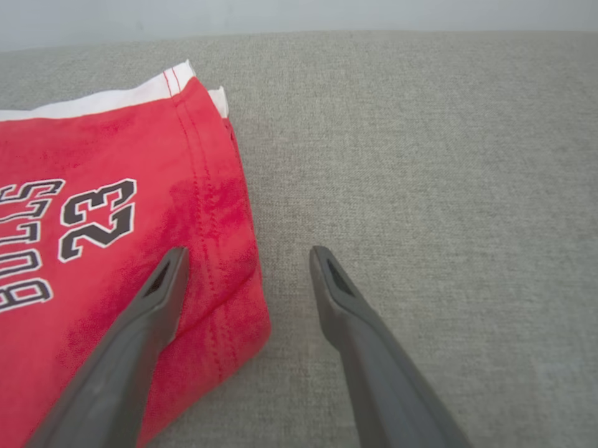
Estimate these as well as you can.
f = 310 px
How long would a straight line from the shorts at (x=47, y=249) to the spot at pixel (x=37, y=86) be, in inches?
I'd say 5 inches.

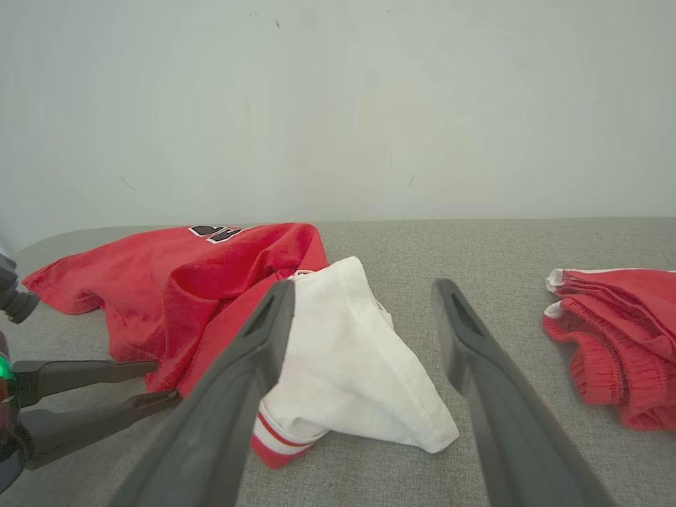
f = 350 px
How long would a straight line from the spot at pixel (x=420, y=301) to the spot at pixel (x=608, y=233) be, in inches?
I'd say 9 inches.

